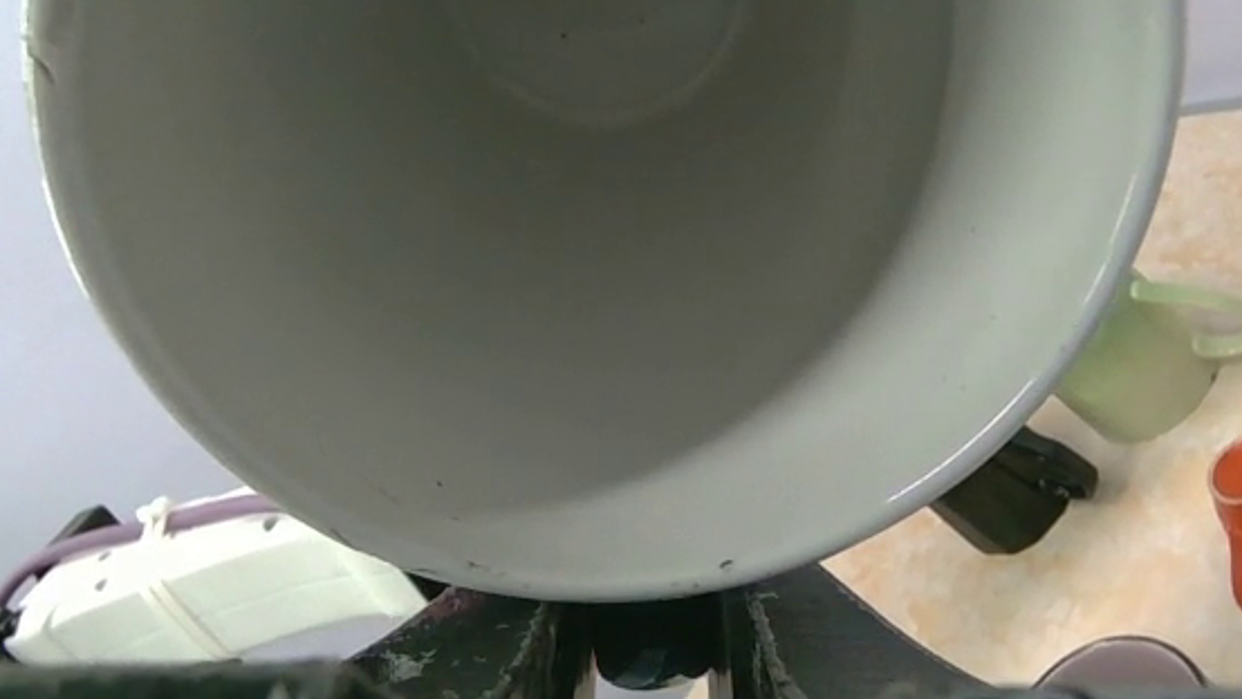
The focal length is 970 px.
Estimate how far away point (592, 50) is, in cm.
13.4
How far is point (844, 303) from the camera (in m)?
0.105
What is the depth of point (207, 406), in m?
0.080
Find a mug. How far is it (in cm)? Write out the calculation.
Position in the image: (1139, 377)
Edge pixels: (1110, 438), (1207, 289)
Apparent span = sqrt((1207 - 1110)^2 + (438 - 289)^2) = 178 px
Physical span ≈ 10.5 cm
Depth = focal length * physical span / apparent span = 970 * 10.5 / 178 = 57.2 cm
